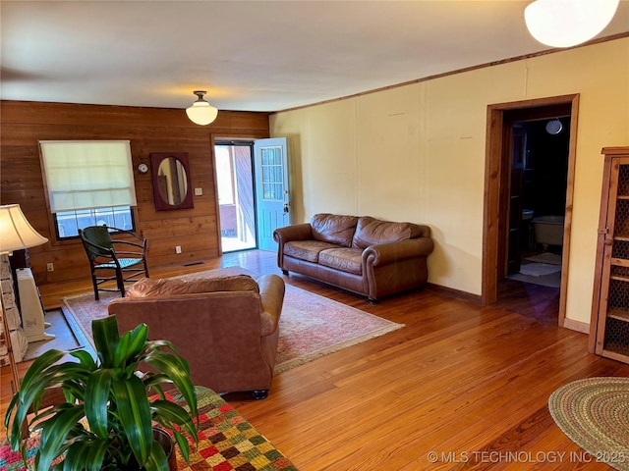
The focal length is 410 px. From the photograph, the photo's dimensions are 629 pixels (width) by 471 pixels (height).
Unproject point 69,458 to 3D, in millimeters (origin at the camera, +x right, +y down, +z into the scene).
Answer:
(-507, 462, 845)

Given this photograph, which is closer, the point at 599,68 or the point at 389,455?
the point at 389,455

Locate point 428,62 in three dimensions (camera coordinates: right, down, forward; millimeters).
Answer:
(1066, -1629, 3840)

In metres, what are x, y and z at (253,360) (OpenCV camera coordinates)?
(-0.39, 0.79, 2.58)

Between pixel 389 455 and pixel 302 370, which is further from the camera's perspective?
pixel 302 370

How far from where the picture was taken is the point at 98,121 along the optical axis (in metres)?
5.72

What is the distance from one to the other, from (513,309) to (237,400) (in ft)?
9.74

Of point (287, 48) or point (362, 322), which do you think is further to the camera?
point (362, 322)

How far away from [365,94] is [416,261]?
2.33m

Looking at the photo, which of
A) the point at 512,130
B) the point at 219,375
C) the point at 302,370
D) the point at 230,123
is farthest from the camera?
the point at 230,123

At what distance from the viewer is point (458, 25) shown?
109 inches

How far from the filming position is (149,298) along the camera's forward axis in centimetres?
247

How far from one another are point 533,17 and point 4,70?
4.15m

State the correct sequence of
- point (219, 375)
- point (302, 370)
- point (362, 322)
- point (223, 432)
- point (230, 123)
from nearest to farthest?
point (223, 432), point (219, 375), point (302, 370), point (362, 322), point (230, 123)

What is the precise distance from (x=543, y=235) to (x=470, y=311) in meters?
3.53

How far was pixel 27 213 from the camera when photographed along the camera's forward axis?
5344 millimetres

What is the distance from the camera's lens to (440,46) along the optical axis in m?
3.31

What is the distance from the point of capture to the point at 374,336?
11.9ft

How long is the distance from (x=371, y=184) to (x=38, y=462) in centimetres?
501

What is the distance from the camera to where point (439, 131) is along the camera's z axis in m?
4.54

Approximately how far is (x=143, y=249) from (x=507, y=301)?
4.31 metres

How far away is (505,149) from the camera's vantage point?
4.98 meters

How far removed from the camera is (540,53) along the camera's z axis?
140 inches
